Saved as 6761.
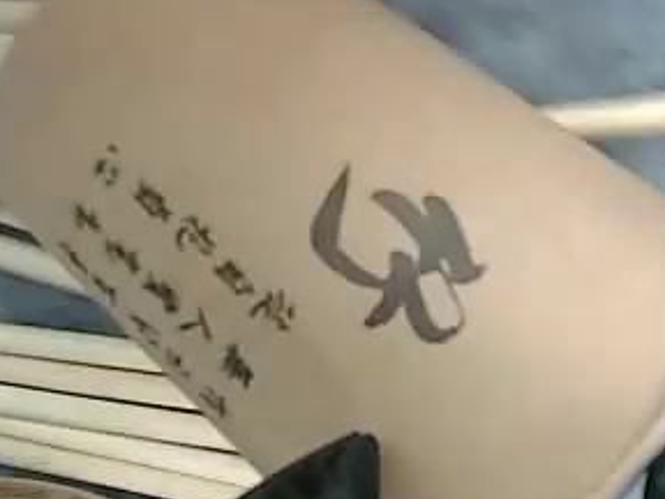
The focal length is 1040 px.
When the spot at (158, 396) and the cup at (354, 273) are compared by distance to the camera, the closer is the cup at (354, 273).
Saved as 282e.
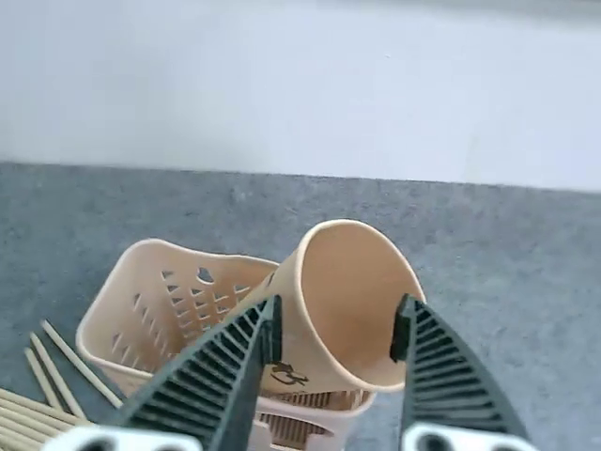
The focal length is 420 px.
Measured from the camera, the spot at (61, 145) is 493 mm away.
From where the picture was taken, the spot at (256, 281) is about 255 mm away.
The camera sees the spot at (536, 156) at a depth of 503 mm.
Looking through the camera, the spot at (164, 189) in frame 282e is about 492 mm away.
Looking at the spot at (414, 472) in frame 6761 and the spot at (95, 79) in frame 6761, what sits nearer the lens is the spot at (414, 472) in frame 6761.
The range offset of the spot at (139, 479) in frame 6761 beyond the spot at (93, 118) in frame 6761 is 47 mm.
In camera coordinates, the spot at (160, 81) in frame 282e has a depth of 434 mm.
